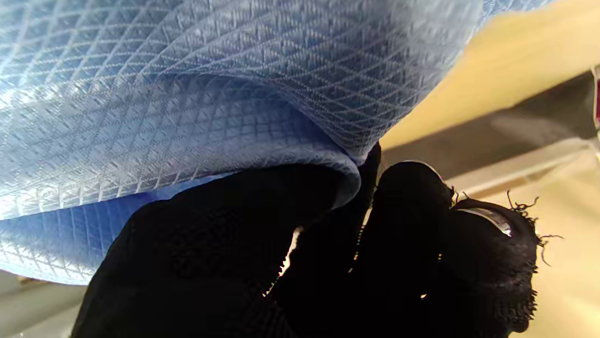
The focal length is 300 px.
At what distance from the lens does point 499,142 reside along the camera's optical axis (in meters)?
0.560

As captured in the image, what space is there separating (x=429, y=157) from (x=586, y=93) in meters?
0.276

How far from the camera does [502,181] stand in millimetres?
541

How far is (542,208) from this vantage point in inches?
21.08

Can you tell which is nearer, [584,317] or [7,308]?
[7,308]

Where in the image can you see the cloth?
(207,68)

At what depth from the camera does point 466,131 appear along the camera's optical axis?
56.3 centimetres

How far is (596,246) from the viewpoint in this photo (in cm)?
51.5

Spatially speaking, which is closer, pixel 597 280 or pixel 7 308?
pixel 7 308

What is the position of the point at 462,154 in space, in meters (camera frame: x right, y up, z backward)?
(0.289, 0.026, -0.555)

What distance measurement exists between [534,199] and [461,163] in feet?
0.437

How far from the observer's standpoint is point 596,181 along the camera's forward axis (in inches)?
20.74

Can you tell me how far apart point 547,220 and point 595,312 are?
154 mm

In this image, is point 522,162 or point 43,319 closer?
point 43,319

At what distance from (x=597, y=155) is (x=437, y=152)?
0.255 m

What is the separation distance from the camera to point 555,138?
546 mm

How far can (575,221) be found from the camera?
52.5 cm

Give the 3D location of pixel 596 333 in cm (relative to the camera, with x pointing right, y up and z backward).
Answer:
(47.1, -26.1, -49.8)
